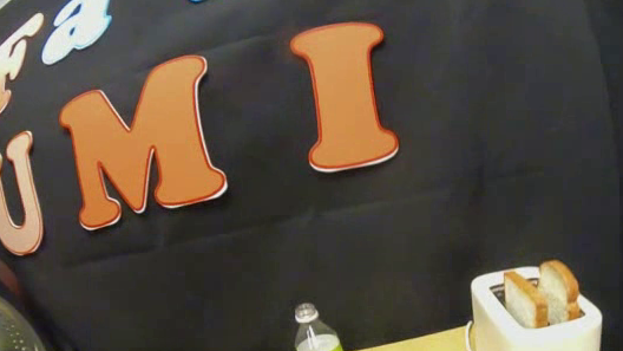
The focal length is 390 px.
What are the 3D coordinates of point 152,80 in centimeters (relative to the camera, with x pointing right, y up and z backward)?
(-32.6, 21.6, -68.2)

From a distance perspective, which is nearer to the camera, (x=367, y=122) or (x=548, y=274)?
(x=548, y=274)

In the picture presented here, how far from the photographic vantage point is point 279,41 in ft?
2.176

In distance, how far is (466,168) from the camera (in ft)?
2.113

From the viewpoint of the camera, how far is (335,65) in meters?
0.660

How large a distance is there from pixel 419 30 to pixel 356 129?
0.247 metres

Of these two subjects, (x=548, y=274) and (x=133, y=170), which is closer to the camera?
(x=548, y=274)

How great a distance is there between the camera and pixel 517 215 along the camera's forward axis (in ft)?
2.085

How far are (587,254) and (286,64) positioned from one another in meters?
0.753

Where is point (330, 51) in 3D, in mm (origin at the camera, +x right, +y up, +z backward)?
(21, 256, -659)

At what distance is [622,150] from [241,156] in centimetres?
75.4

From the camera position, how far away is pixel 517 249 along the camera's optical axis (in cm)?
63.7

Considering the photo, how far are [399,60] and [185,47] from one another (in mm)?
411

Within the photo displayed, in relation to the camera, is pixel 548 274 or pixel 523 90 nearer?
pixel 548 274

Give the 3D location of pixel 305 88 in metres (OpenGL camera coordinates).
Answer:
(-0.019, 0.177, -0.667)

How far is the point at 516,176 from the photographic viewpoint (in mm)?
634

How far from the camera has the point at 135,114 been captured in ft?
2.257

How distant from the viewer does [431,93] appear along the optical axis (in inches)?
25.50

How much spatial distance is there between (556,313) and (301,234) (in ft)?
1.499

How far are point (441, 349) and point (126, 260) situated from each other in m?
0.657

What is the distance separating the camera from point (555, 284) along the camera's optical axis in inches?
13.19
